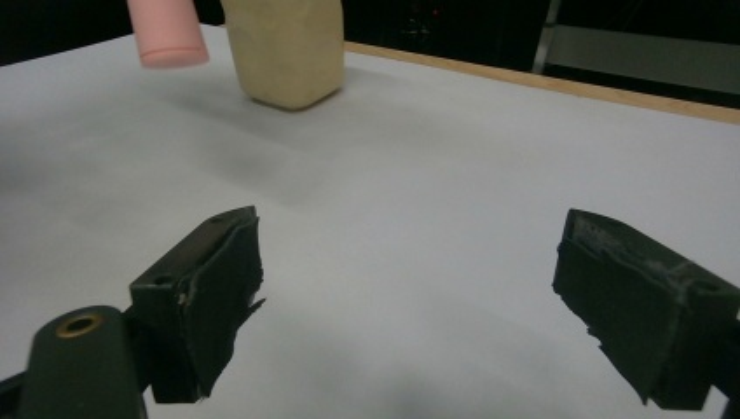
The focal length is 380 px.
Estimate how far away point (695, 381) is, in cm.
6.6
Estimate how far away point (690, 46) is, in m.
1.292
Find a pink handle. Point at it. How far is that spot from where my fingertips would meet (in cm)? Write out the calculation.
Where the fingertips would meet: at (399, 231), depth ≈ 11.2 cm
Pink handle: at (164, 23), depth ≈ 17.7 cm
Ahead = object depth - fingertip depth = 17.7 - 11.2 = 6.5 cm
Right of the fingertips ≈ -10.5 cm
Down from the fingertips ≈ -9.4 cm
Distance = √(ahead² + right² + down²) = √(6.5² + (-10.5)² + (-9.4)²) = 15.5 cm
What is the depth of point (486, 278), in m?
0.195
